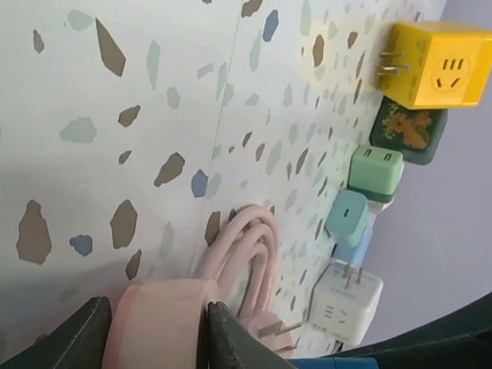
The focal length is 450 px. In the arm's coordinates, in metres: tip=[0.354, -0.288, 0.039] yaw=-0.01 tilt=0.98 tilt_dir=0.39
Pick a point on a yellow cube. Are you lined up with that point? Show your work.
Yellow cube: pixel (441, 58)
Spot straight below the gripper: (136, 298)
Gap right in the picture ≈ 0.326 m
Gap up in the picture ≈ 0.046 m
Picture right, in the arm's axes = (cos(yaw), sin(yaw)) = (cos(-0.01), sin(-0.01)) = (1.000, -0.010)
Picture up, in the arm's axes = (-sin(yaw), cos(yaw)) = (0.010, 1.000)
Move = gap right × picture right + gap up × picture up = 0.326 × (1.000, -0.010) + 0.046 × (0.010, 1.000) = (0.326, 0.043) m
New position = tip + move = (0.354, -0.288) + (0.326, 0.043) = (0.680, -0.245) m
Length of the move = √(0.326² + 0.043²) = 0.329 m
Lined up (within 0.02 m)? 0.329 ≥ 0.02, so no
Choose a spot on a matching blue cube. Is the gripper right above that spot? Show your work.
Matching blue cube: pixel (345, 224)
Spot straight below the gripper: (136, 298)
Gap right in the picture ≈ 0.288 m
Gap up in the picture ≈ -0.096 m (as if seen from straight overhead; perspective puts the point's pixel above the landing spot)
Picture right, in the arm's axes = (cos(yaw), sin(yaw)) = (cos(-0.01), sin(-0.01)) = (1.000, -0.010)
Picture up, in the arm's axes = (-sin(yaw), cos(yaw)) = (0.010, 1.000)
Move = gap right × picture right + gap up × picture up = 0.288 × (1.000, -0.010) + (-0.096) × (0.010, 1.000) = (0.287, -0.099) m
New position = tip + move = (0.354, -0.288) + (0.287, -0.099) = (0.641, -0.387) m
Length of the move = √(0.287² + (-0.099)²) = 0.304 m
Lined up (within 0.02 m)? 0.304 ≥ 0.02, so no
